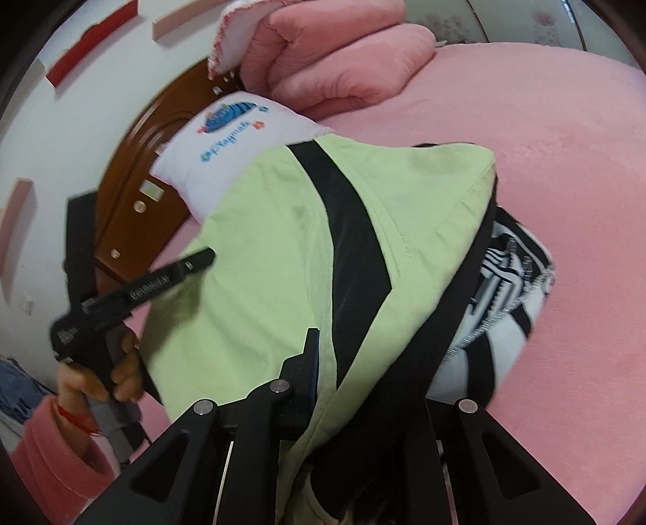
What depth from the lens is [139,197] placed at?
2.233ft

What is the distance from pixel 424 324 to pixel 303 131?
61.3cm

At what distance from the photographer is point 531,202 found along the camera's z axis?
7.77 inches

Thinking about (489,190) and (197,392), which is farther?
(197,392)

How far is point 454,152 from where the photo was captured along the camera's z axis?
0.142m

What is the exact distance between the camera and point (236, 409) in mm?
75

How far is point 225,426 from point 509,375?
0.189 metres

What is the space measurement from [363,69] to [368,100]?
11.1 centimetres

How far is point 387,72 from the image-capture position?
549 mm

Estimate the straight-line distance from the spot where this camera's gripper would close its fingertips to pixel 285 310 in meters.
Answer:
0.051

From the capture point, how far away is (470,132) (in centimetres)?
31.5

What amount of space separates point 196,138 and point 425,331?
660mm

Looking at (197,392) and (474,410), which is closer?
(474,410)

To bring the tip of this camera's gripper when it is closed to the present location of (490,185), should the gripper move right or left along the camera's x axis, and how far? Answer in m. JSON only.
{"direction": "right", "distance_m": 0.096}

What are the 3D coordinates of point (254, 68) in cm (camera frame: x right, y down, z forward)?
(-26.1, -71.3, 60.7)

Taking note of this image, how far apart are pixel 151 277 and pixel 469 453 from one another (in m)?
0.232

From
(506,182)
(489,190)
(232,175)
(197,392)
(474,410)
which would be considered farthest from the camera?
(232,175)

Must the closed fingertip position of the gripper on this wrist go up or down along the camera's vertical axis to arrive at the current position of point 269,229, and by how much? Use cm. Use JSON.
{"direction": "up", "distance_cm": 7.5}

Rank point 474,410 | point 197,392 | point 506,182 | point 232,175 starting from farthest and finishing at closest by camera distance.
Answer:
point 232,175
point 506,182
point 197,392
point 474,410

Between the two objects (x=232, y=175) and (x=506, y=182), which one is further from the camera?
(x=232, y=175)

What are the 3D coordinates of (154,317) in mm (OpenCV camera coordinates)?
(-175, 43, 199)

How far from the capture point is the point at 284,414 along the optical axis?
2.96 inches

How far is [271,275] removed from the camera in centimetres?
18.7

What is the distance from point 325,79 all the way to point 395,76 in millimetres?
216

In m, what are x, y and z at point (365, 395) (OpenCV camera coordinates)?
(0.012, 0.043, 0.079)

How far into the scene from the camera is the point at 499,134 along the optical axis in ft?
0.905

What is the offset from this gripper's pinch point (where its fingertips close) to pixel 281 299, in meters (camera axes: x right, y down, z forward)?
(-0.036, -0.019, 0.044)
